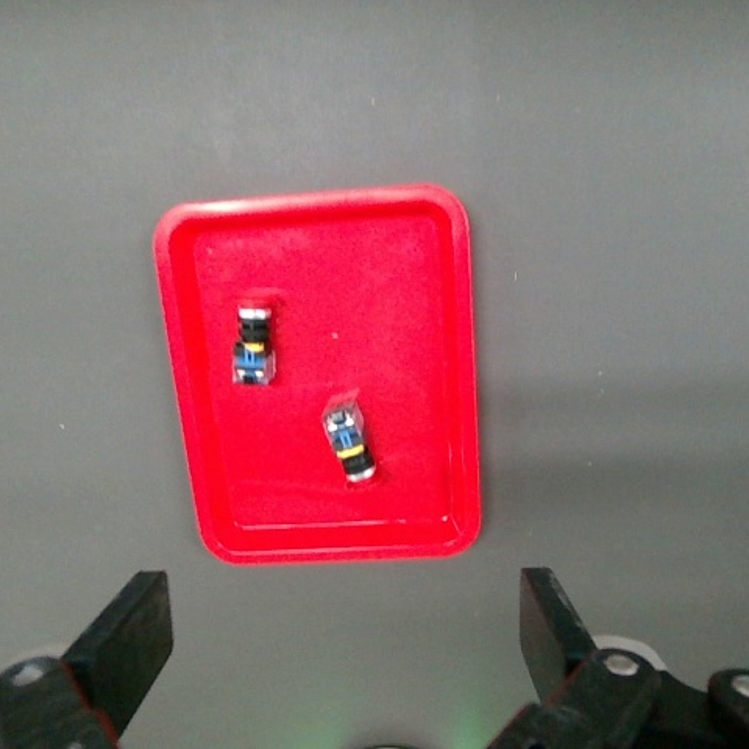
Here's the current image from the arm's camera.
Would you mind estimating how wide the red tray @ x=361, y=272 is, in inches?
approximately 10.5 inches
